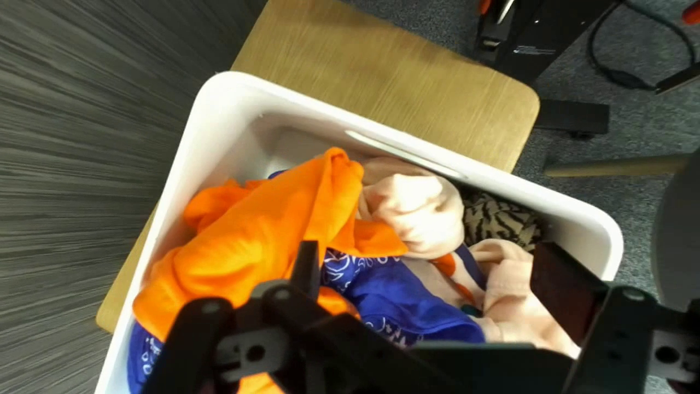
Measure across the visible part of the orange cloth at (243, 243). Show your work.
True size: about 15.1 cm
Endpoints: (147, 278), (357, 202)
Size in pixels = sqrt((357 - 147)^2 + (278 - 202)^2) = 223 px
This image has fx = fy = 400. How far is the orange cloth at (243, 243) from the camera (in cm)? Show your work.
Depth = focal length * true size / size in pixels = 400 * 15.1 / 223 = 27.1 cm
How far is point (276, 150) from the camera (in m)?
0.417
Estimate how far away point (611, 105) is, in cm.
103.5
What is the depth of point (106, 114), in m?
0.467
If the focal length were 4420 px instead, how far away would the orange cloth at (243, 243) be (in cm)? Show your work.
Depth = focal length * true size / size in pixels = 4420 * 15.1 / 223 = 299.3 cm
